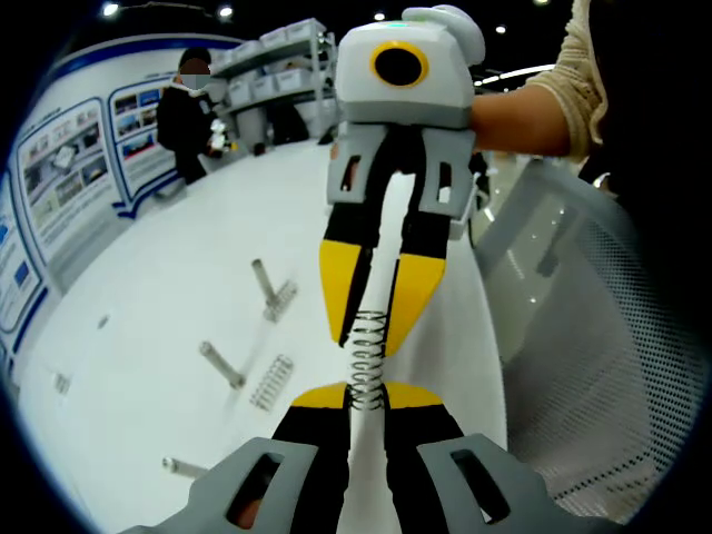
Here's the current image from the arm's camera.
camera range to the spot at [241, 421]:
0.150 m
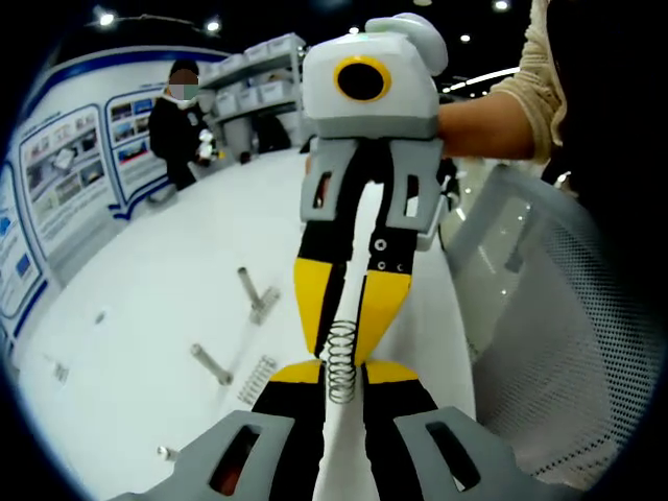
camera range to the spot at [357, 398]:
0.159 m
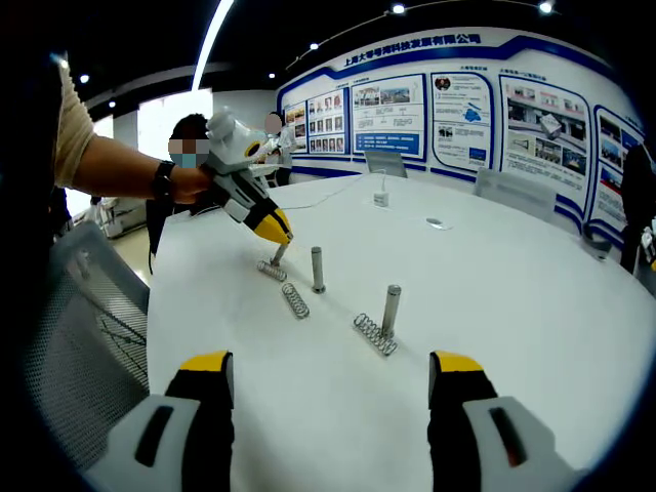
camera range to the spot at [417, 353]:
0.175 m
